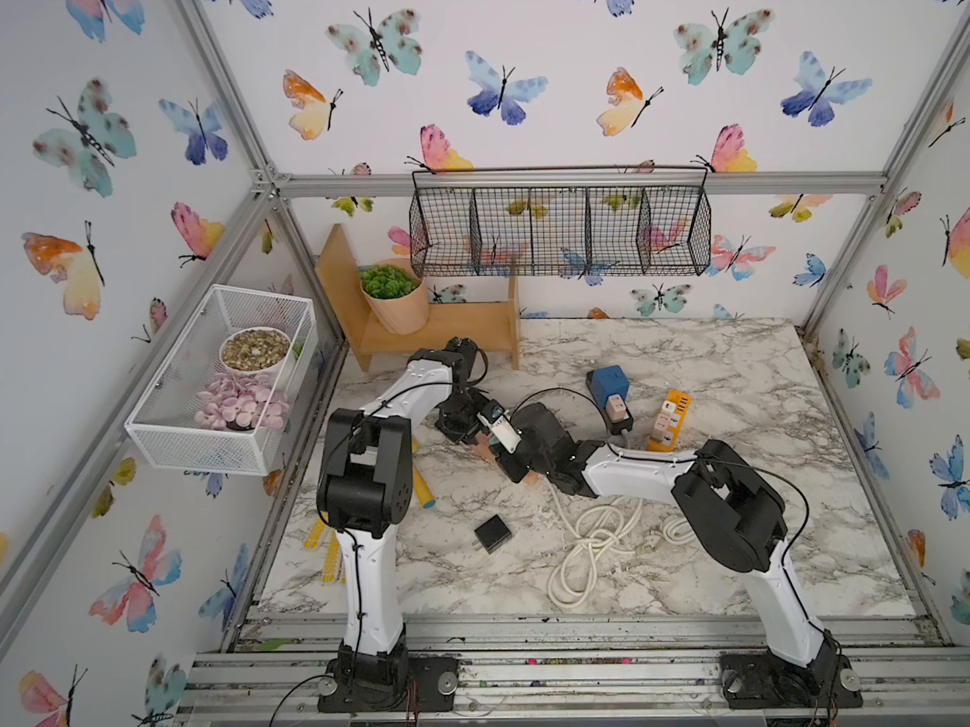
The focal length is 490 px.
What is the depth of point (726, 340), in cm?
120.6
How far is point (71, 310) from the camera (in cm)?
60.0
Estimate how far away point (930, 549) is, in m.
0.884
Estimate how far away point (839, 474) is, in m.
0.984
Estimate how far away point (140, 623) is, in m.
0.677
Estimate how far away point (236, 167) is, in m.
0.901
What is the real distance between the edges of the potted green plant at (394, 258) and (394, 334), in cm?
16.6
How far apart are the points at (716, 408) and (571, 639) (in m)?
0.560
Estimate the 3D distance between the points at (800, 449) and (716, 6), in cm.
80.8
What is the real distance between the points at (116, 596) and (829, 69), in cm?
132.2
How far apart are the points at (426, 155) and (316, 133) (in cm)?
19.6
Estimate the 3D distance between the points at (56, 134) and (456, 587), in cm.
81.6
